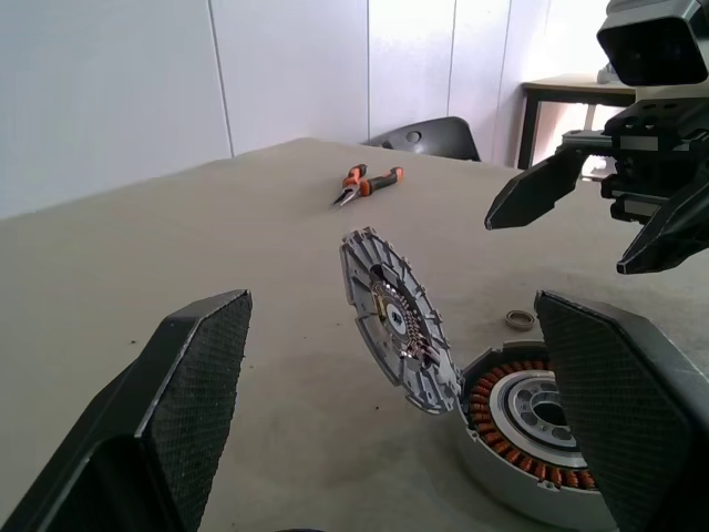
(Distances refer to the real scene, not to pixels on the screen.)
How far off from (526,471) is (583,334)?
127mm

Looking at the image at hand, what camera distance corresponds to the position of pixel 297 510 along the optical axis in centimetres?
19.3

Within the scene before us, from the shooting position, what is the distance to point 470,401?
216 mm

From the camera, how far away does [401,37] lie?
3.393ft

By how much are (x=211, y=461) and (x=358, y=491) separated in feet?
0.462

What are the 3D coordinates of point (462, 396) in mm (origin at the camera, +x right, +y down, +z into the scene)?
(57, 65, 220)

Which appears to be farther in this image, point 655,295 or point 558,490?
point 655,295

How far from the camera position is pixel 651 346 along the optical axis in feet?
0.227

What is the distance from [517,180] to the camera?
0.240 meters

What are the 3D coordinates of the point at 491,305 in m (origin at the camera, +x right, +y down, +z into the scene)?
(0.108, 0.029, 0.333)

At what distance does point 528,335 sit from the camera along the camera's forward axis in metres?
0.300

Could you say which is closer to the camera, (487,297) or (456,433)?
(456,433)

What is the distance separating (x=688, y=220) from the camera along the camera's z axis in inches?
6.83

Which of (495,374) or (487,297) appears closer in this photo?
(495,374)

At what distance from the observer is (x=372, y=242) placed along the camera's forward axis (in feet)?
0.676

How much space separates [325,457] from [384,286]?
92 millimetres

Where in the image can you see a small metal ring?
(519, 320)
